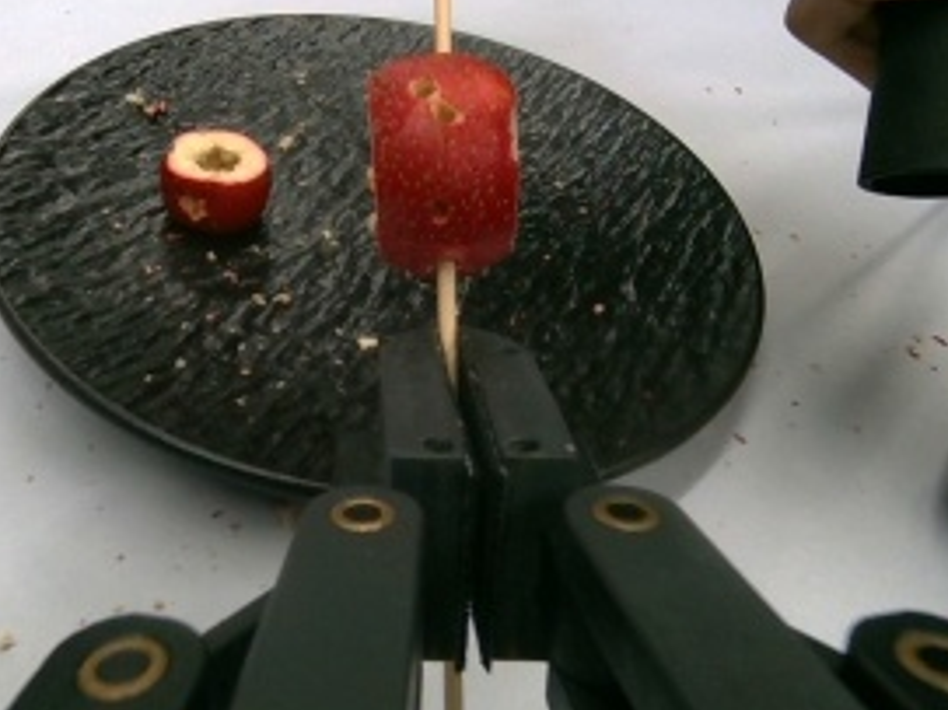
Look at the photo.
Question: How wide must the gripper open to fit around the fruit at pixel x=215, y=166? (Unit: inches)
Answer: About 1.1 inches

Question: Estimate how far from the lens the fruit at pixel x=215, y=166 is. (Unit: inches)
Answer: About 8.2 inches

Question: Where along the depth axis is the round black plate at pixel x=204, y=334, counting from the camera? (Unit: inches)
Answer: About 6.9 inches

